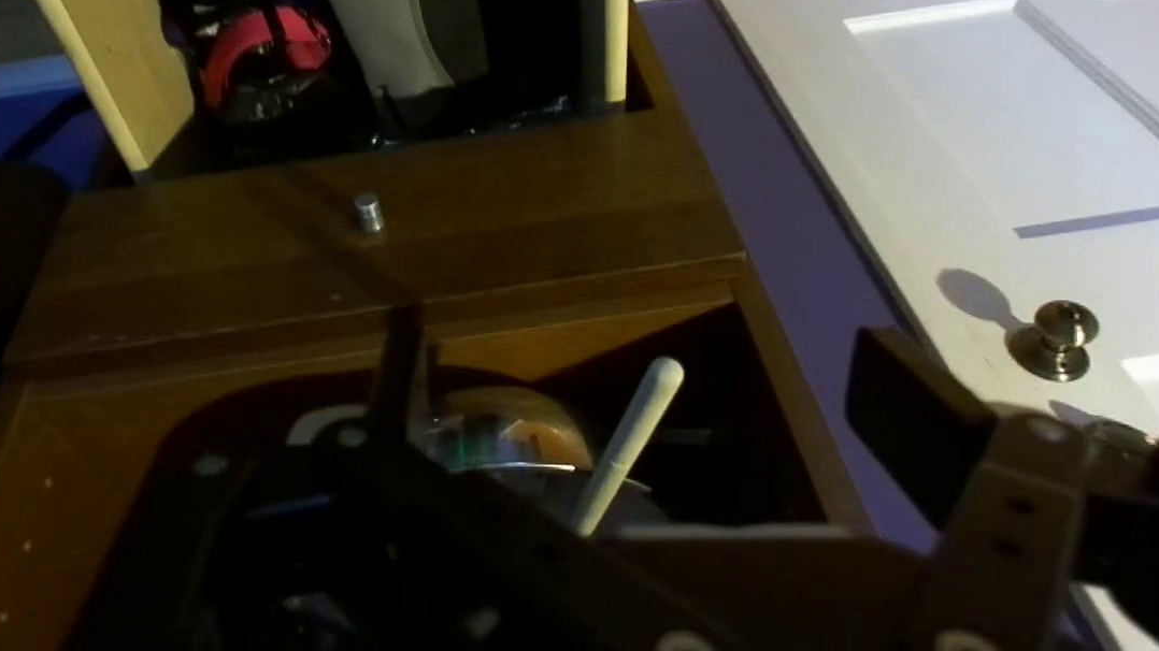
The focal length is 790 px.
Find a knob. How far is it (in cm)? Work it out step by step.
Location: (1049, 343)
Edge pixels: (1041, 376), (1061, 300)
Size in the image = sqrt((1061 - 1041)**2 + (376 - 300)**2) = 79 px
Physical size ~ 7.8 cm
Distance = focal length * physical size / size in the image = 790 * 7.8 / 79 = 78.0 cm
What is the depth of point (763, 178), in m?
1.00
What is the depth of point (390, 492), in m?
0.10
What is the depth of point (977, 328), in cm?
82.6
